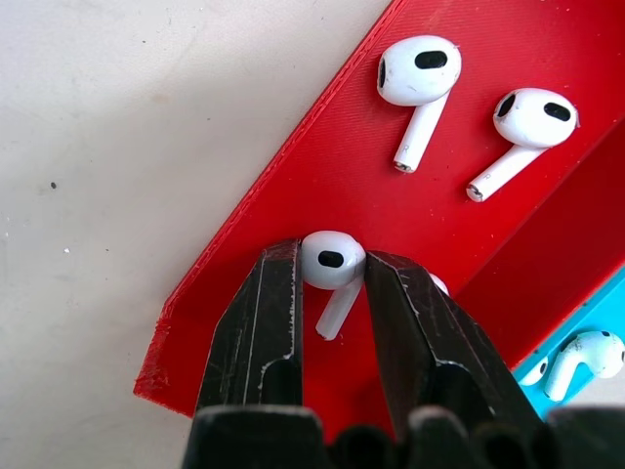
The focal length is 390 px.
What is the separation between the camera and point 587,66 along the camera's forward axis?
0.10 meters

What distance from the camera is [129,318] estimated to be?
4.05 inches

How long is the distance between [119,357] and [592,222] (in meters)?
0.13

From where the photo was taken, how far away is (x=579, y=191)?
104 millimetres

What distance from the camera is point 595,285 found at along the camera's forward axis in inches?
3.50

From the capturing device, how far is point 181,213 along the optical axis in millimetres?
96

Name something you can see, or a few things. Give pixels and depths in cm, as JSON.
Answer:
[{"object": "earbud", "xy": [330, 260], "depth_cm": 9.1}]

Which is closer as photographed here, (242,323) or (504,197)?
(242,323)

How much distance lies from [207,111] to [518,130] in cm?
7.4

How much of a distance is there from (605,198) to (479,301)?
1.61 inches

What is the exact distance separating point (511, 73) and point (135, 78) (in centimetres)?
9.0

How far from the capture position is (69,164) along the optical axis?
8.9cm

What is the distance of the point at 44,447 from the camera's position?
0.11 meters

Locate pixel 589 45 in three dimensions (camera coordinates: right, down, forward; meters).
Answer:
(0.071, -0.048, 0.097)

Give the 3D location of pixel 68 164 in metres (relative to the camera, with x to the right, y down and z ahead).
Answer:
(-0.055, -0.016, 0.089)

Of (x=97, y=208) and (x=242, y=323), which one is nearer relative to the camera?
(x=242, y=323)

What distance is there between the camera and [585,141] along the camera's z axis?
0.348 feet
